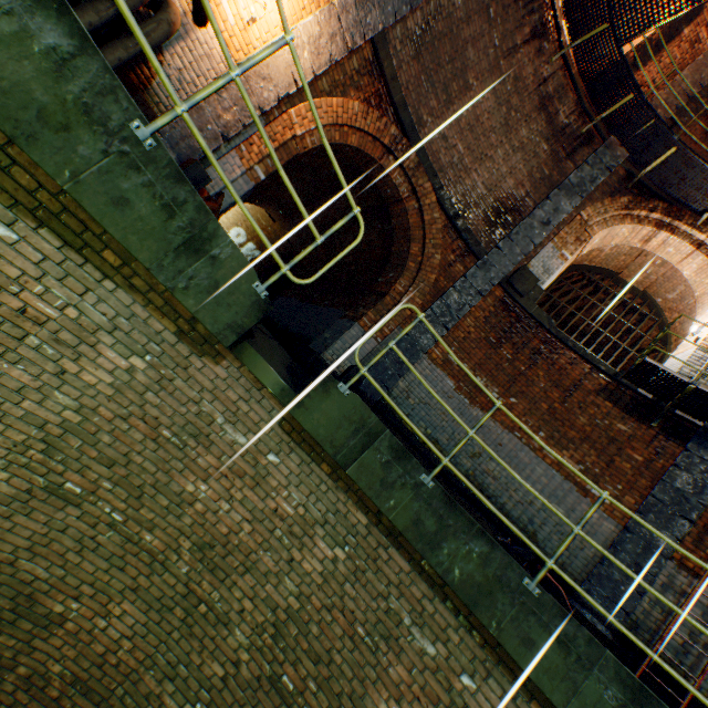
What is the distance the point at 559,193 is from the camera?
28.6 feet

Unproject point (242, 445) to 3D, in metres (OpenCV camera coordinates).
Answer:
(-1.27, 1.04, 4.04)

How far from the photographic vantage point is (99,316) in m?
3.05

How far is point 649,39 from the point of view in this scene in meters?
9.04

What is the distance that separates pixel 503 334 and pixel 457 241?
2419mm

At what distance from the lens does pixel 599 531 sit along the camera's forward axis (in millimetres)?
6488

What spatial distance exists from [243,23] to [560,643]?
857 centimetres

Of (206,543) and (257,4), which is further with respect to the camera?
(257,4)

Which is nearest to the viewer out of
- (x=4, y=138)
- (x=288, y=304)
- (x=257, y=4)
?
(x=4, y=138)

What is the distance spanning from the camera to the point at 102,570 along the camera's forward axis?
369cm

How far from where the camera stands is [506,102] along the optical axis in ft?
27.2

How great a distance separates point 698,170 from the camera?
8.36m

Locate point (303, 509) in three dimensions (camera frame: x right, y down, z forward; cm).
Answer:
(-60, 186, 423)

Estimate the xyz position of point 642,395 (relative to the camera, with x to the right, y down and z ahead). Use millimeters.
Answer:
(6016, 866, 7391)

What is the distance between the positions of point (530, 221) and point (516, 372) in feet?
12.0

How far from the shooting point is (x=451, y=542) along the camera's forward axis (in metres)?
3.91

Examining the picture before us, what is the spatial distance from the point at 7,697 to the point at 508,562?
17.2ft

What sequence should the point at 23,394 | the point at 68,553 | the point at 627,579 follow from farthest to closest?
the point at 627,579 → the point at 68,553 → the point at 23,394

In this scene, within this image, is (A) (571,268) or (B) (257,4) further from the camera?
(A) (571,268)

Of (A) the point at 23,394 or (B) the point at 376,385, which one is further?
(B) the point at 376,385

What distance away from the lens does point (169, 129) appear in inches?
200

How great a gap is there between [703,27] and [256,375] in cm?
1423

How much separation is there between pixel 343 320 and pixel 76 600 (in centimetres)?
621
